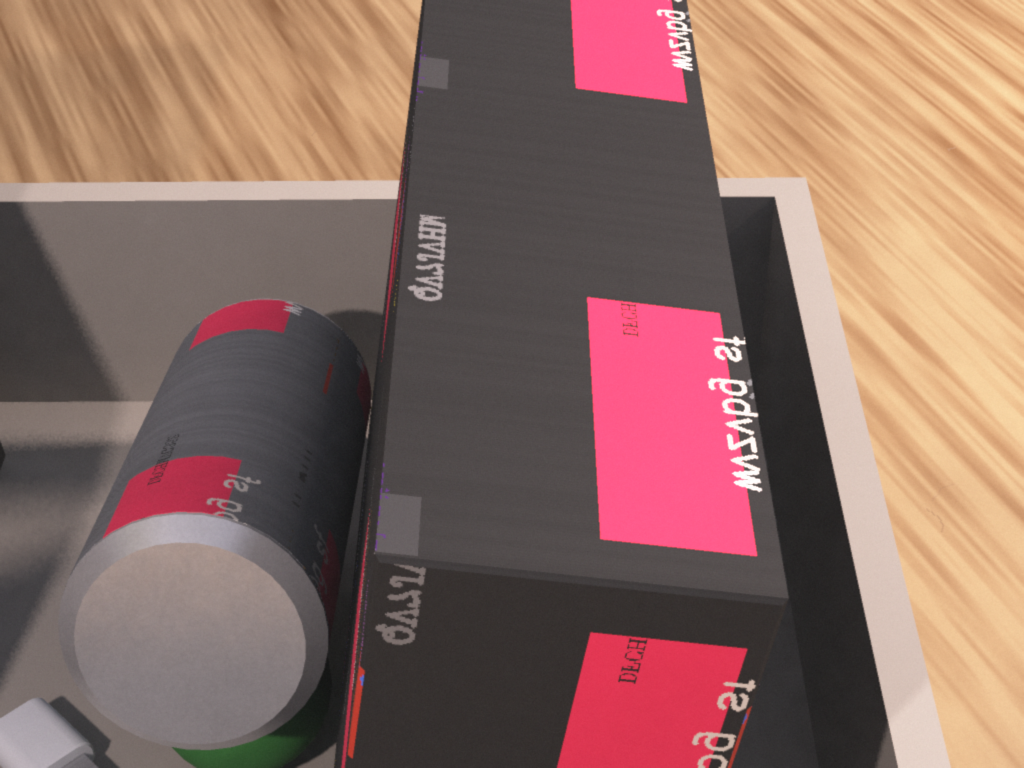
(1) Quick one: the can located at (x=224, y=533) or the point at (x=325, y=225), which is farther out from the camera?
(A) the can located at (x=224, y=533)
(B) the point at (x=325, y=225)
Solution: B
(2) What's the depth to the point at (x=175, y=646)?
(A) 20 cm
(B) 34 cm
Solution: B
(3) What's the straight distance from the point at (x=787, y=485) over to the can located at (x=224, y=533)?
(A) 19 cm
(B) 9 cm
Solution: A
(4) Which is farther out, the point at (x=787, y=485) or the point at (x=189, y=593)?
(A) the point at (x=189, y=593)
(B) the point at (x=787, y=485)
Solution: B
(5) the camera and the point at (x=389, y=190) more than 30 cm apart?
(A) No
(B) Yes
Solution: B
